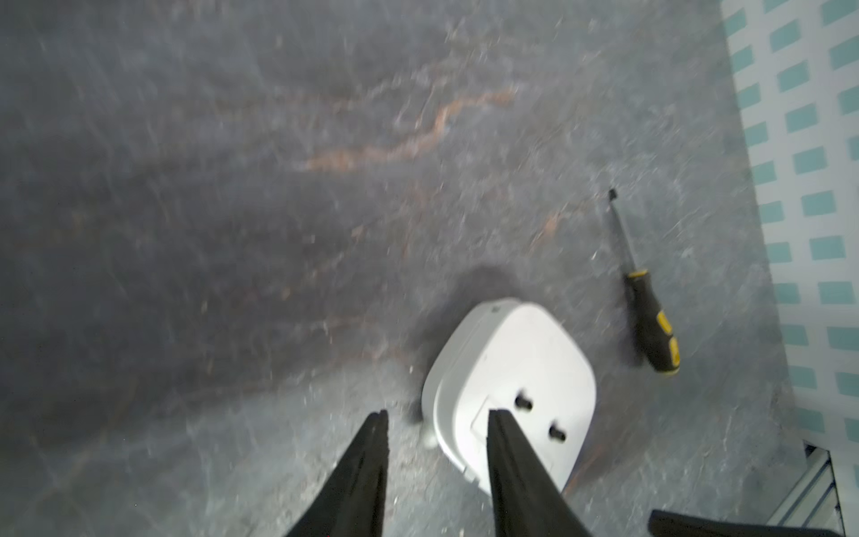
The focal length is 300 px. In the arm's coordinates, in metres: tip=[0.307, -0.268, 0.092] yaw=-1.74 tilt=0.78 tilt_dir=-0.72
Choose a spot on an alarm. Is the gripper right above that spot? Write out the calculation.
Alarm: pixel (511, 372)
Going straight down, the gripper lands at: (368, 383)
Error right in the picture ≈ 0.066 m
Error up in the picture ≈ 0.005 m
Picture right, in the arm's axes = (cos(yaw), sin(yaw)) = (cos(-1.74), sin(-1.74)) = (-0.168, -0.986)
Picture up, in the arm's axes = (-sin(yaw), cos(yaw)) = (0.986, -0.168)
Move = error right * picture right + error up * picture up = 0.066 * (-0.168, -0.986) + 0.005 * (0.986, -0.168) = (-0.006, -0.066) m
Target = tip + move = (0.307, -0.268) + (-0.006, -0.066) = (0.301, -0.334) m
Length of the move = sqrt((-0.006)^2 + (-0.066)^2) = 0.066 m
Lined up (within 0.02 m)? 0.066 >= 0.02, so no
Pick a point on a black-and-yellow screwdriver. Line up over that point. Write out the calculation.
Black-and-yellow screwdriver: pixel (652, 325)
Going straight down, the gripper lands at: (368, 383)
Error right in the picture ≈ 0.237 m
Error up in the picture ≈ 0.025 m
Picture right, in the arm's axes = (cos(yaw), sin(yaw)) = (cos(-1.74), sin(-1.74)) = (-0.168, -0.986)
Picture up, in the arm's axes = (-sin(yaw), cos(yaw)) = (0.986, -0.168)
Move = error right * picture right + error up * picture up = 0.237 * (-0.168, -0.986) + 0.025 * (0.986, -0.168) = (-0.015, -0.238) m
Target = tip + move = (0.307, -0.268) + (-0.015, -0.238) = (0.292, -0.506) m
Length of the move = sqrt((-0.015)^2 + (-0.238)^2) = 0.238 m
Lined up before moving (within 0.02 m)? 0.238 >= 0.02, so no
